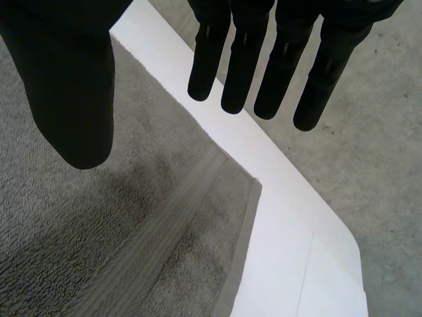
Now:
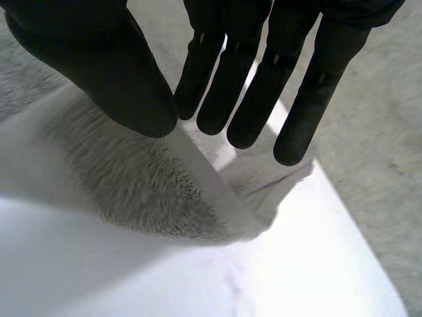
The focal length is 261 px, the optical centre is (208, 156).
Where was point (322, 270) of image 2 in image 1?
[284, 222]
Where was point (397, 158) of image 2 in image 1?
[328, 120]
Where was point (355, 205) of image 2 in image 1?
[304, 165]
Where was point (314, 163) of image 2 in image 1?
[265, 137]
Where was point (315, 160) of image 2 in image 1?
[265, 134]
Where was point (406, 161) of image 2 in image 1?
[335, 121]
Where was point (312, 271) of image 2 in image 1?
[276, 223]
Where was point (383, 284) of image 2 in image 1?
[335, 223]
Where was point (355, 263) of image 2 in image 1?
[311, 211]
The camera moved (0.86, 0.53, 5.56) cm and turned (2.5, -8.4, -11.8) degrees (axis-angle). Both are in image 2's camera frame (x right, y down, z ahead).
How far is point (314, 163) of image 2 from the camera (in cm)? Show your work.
Match in image 1: (265, 137)
Lens distortion: small
Corrected for the turn = (265, 137) rotated by (-2.5, 8.4, 11.8) degrees = (308, 164)
Disparity in x = 308 - 314 = -6 px, too small to triangulate
Estimated depth ≈ 49.8 cm
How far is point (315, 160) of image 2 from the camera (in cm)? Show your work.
Match in image 1: (265, 134)
Lens distortion: small
Corrected for the turn = (265, 134) rotated by (-2.5, 8.4, 11.8) degrees = (309, 161)
Disparity in x = 309 - 315 = -6 px, too small to triangulate
Estimated depth ≈ 51.7 cm
